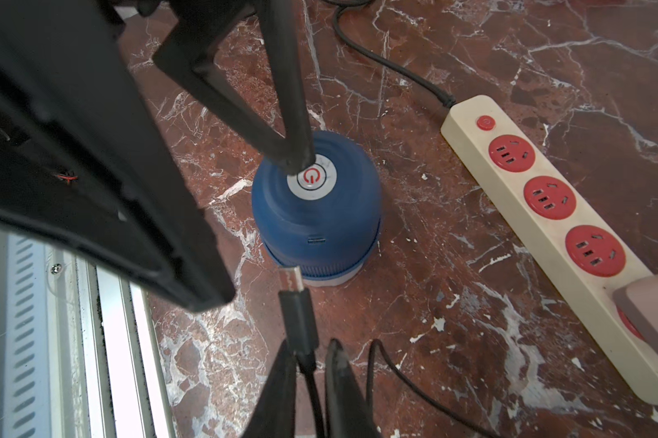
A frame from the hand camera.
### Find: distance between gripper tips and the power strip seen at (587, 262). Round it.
Distance is 0.23 meters.

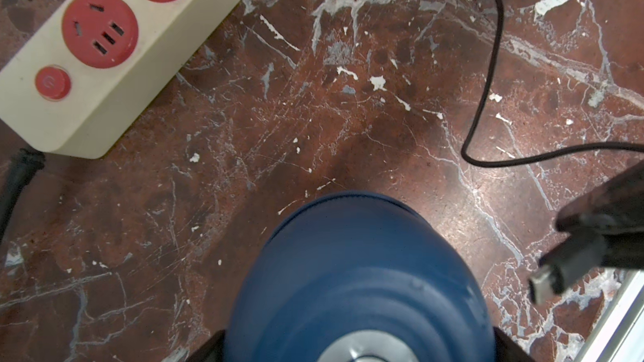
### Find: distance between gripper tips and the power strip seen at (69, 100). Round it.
Distance is 0.18 meters.

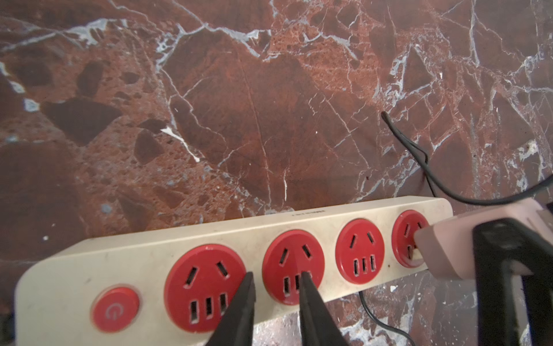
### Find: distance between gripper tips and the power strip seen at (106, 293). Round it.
Distance is 0.07 meters.

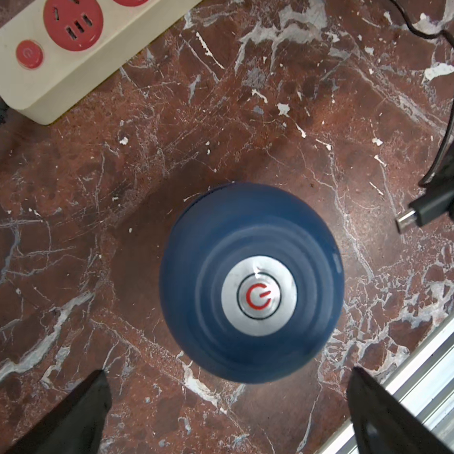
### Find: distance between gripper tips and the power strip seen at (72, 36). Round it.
Distance is 0.21 meters.

